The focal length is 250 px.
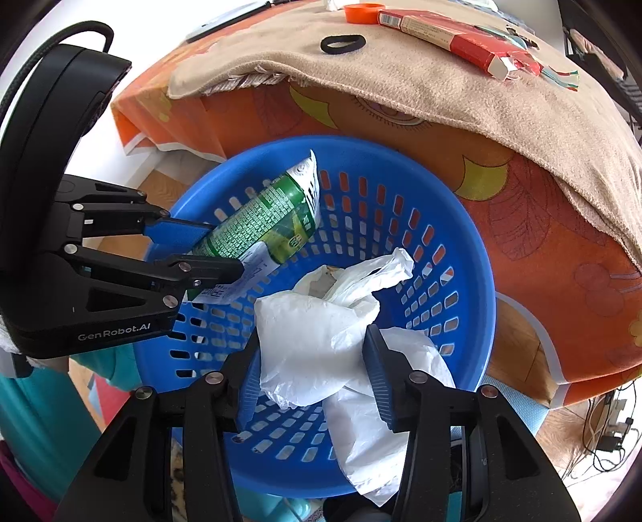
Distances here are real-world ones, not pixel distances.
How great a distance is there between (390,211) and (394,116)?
8.8 cm

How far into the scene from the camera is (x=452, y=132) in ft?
0.350

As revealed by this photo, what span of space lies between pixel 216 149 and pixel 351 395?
365 millimetres

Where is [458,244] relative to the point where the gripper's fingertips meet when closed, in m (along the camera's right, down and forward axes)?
(0.086, -0.050, 0.004)

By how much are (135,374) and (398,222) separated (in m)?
0.370

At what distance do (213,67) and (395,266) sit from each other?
252 millimetres

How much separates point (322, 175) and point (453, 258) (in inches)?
4.94

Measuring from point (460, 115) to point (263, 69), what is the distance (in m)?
0.139

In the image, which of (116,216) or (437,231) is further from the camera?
(437,231)

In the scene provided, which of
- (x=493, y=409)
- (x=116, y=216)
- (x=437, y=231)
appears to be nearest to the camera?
(x=493, y=409)

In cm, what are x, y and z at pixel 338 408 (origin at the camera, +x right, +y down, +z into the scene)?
(1.1, 6.7, 10.2)

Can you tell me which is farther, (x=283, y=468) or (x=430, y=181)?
(x=430, y=181)

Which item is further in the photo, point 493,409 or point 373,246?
point 373,246

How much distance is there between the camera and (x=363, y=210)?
0.225 m

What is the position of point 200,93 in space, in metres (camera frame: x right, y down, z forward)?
(-0.113, -0.170, 0.179)

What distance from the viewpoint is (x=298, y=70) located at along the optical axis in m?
0.123

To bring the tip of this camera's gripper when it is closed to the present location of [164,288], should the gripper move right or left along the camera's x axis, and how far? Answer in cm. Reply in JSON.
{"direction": "left", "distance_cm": 6.9}

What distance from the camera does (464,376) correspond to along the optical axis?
101mm

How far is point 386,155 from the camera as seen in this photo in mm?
153

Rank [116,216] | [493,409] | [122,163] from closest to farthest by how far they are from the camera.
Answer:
[493,409], [116,216], [122,163]

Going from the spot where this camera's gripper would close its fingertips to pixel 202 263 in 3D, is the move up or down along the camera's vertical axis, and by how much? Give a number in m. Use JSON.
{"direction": "up", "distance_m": 0.038}

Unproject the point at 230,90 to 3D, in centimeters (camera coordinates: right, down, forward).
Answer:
(-8.0, -16.5, 17.9)

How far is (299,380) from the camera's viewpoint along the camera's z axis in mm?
99

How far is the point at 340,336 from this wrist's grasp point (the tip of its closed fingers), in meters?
0.031

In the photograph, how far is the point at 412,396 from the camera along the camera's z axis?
6.8 centimetres

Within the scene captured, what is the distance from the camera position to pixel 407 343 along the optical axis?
0.117 meters

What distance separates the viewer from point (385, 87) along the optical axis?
0.110 meters
